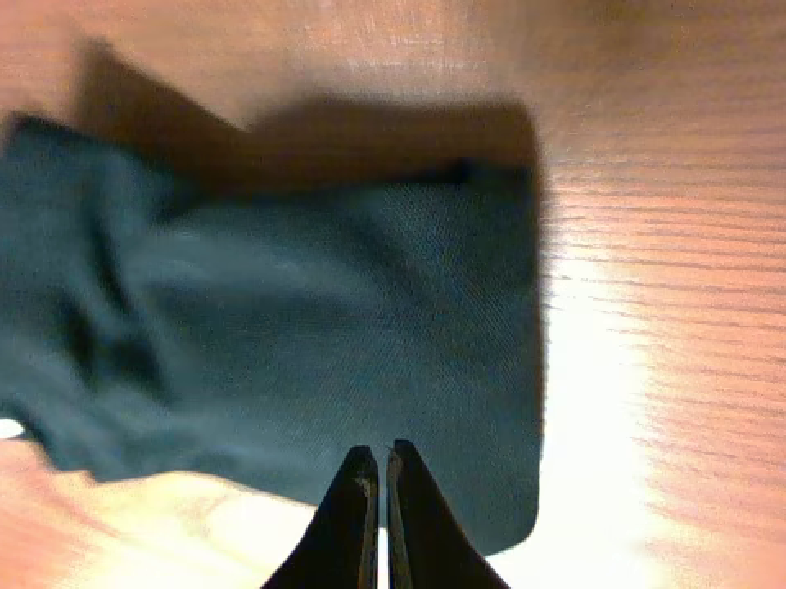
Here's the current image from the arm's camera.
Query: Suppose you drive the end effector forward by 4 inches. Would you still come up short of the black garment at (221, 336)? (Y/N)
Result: N
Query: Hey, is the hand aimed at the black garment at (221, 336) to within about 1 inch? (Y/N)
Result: N
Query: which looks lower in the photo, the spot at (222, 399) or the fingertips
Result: the fingertips
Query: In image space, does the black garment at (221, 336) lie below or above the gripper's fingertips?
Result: above
